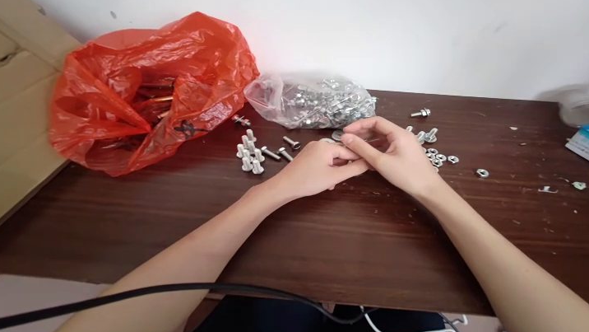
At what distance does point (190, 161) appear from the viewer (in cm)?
34.9

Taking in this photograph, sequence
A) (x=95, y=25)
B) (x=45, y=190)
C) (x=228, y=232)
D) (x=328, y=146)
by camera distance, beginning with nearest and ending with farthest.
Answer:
(x=228, y=232) → (x=328, y=146) → (x=45, y=190) → (x=95, y=25)

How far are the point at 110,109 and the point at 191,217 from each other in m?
0.208

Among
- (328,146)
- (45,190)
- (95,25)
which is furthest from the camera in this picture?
(95,25)

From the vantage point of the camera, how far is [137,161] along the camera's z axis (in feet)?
1.088

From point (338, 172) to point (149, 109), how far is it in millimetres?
317

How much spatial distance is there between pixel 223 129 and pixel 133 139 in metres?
0.118

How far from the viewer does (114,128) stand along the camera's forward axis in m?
0.335

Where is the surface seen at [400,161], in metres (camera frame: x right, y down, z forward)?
(0.103, -0.006, 0.254)

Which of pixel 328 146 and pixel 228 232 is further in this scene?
pixel 328 146

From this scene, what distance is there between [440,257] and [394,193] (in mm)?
88

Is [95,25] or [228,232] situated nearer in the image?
[228,232]

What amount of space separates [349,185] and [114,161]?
0.942 feet

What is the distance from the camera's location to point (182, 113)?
12.94 inches

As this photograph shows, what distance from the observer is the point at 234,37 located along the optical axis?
29.9 cm

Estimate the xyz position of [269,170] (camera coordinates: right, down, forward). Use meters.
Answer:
(-0.029, 0.005, 0.343)

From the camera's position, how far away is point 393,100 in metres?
0.433

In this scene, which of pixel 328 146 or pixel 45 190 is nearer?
pixel 328 146

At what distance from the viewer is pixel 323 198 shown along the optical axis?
0.316 metres

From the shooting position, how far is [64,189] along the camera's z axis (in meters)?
0.333

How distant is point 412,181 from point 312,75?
0.284 m

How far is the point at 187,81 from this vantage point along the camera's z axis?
0.350m

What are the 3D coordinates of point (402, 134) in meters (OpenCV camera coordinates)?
(0.110, -0.042, 0.257)
